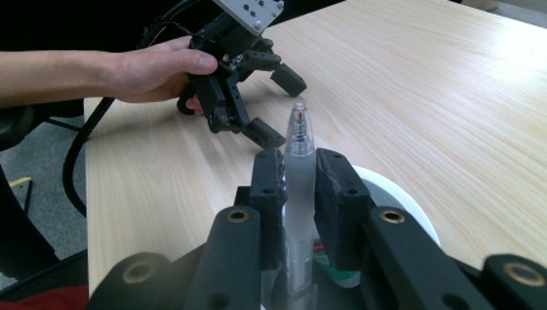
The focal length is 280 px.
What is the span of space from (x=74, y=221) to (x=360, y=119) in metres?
1.199

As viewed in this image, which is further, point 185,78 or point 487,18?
point 487,18

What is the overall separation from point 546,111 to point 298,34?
0.335 metres

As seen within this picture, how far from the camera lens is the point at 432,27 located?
0.422m

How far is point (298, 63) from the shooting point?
0.401 m

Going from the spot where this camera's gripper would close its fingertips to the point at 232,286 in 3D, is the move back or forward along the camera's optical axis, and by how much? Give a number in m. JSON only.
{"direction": "back", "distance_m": 0.064}

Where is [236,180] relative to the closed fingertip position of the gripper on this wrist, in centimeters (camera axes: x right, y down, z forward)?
(-4.4, 1.8, 15.7)

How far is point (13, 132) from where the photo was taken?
27.5cm

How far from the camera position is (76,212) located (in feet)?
3.624

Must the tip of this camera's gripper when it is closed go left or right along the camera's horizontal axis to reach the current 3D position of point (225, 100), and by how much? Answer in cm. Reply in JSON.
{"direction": "left", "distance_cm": 5.1}

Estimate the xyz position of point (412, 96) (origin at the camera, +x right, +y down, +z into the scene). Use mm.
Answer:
(160, -67, 320)

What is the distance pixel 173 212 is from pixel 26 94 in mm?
195

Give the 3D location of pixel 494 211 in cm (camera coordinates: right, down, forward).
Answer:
(17.1, 4.4, 21.5)

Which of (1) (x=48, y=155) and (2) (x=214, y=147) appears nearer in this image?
(2) (x=214, y=147)

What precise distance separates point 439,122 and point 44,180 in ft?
5.090

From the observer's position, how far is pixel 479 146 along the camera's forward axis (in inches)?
10.21

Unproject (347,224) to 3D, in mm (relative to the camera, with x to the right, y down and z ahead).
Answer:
(19, 18, 72)

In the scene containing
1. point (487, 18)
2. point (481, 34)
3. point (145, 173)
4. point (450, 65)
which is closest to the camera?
point (145, 173)

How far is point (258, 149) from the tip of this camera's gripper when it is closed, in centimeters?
18.3

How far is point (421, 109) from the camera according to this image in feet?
0.997

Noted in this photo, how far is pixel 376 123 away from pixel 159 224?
0.773 feet

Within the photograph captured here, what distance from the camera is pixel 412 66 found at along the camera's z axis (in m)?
0.361

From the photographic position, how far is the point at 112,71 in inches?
10.47

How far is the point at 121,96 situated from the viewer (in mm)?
294

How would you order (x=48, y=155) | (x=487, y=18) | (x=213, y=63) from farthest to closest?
1. (x=48, y=155)
2. (x=487, y=18)
3. (x=213, y=63)

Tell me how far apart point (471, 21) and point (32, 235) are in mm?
710

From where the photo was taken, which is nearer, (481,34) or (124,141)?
(124,141)
